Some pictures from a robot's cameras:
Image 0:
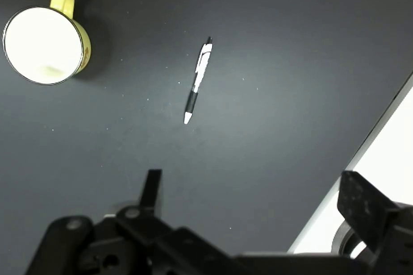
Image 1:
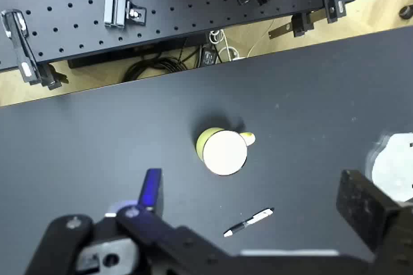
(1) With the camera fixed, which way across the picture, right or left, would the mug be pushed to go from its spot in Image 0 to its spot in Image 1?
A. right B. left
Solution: A
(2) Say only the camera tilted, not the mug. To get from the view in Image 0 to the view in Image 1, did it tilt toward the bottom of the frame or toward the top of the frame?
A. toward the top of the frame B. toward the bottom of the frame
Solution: A
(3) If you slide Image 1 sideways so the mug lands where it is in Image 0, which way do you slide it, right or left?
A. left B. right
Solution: A
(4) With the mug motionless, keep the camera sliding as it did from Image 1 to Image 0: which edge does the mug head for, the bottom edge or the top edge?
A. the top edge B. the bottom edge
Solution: A
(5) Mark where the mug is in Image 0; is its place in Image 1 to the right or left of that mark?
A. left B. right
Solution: B
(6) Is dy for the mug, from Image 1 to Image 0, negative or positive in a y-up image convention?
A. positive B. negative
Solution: A
